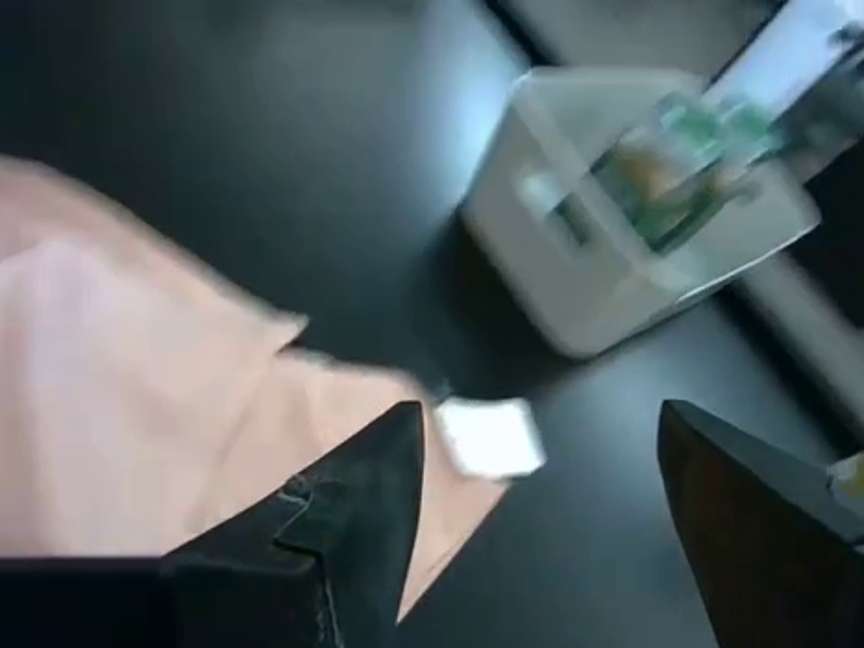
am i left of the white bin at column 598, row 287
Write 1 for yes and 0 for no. 1
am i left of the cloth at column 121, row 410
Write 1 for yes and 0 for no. 0
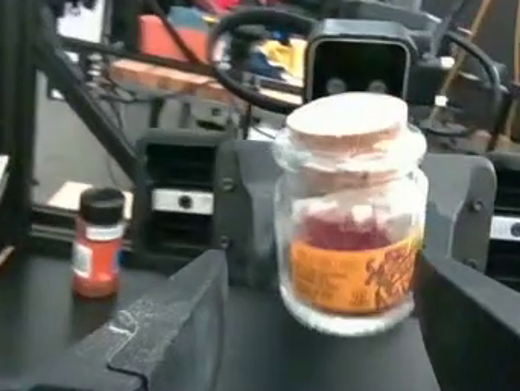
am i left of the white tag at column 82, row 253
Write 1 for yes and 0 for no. 0
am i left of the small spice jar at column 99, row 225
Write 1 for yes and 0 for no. 0
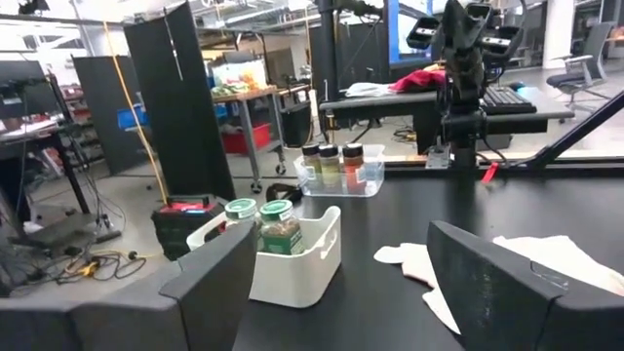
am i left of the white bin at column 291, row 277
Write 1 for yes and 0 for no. 0
